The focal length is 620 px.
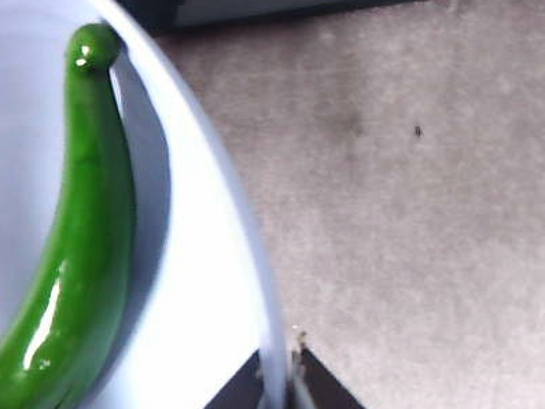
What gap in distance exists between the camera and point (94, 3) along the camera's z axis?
11.8cm

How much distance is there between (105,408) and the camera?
0.16 metres

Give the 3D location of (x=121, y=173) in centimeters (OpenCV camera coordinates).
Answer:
(-3.4, -0.7, 14.1)

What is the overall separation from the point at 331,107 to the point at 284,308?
0.09 meters

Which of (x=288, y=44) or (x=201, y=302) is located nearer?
(x=201, y=302)

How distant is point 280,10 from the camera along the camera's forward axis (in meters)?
0.25

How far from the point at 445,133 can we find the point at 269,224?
3.29 inches

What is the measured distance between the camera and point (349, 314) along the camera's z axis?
24.4cm

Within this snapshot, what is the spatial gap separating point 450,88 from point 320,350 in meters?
0.11

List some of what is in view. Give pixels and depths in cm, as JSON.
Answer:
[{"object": "pepper", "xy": [63, 302], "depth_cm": 14.0}]

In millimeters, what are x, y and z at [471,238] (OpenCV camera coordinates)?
(70, 12, 216)

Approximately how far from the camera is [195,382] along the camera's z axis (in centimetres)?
14.3

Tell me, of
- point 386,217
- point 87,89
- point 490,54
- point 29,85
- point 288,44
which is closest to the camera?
point 87,89

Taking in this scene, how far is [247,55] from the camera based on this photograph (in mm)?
269

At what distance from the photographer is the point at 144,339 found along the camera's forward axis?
155mm

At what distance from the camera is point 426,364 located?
0.23 m

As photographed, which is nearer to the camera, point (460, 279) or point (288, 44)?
point (460, 279)

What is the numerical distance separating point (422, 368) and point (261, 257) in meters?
0.15
